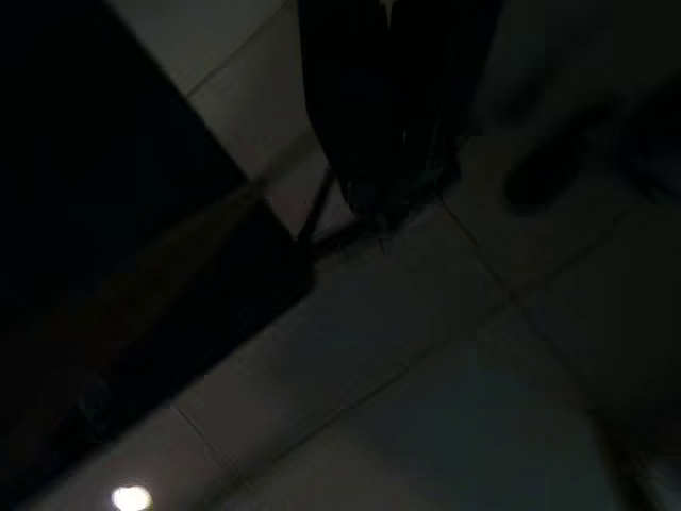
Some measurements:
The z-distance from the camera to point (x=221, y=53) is 0.730 m.
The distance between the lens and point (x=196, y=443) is 0.817 m.
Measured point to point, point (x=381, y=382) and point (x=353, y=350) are 0.078 m apart.
